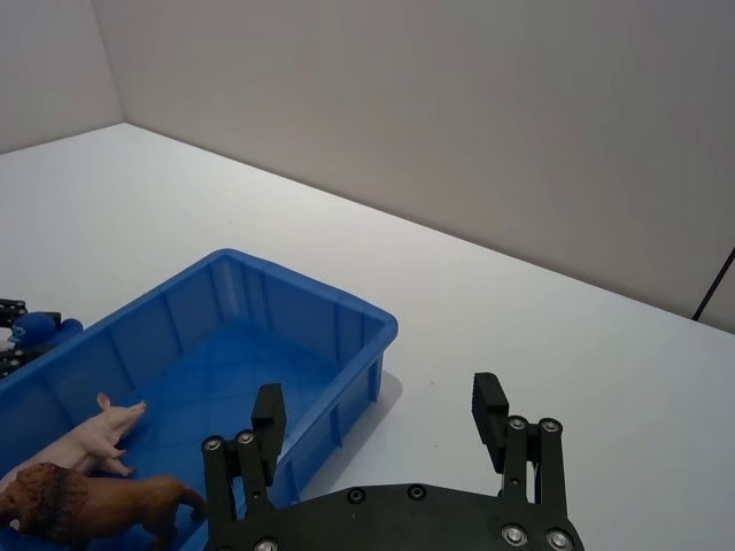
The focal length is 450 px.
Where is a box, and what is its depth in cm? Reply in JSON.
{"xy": [343, 309], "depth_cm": 33.9}
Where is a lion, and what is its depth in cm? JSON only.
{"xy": [79, 505], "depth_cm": 22.1}
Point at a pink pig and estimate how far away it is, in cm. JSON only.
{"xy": [79, 436], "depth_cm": 28.1}
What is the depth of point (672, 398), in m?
0.362
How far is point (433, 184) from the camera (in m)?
0.550
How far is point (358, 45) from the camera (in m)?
0.517
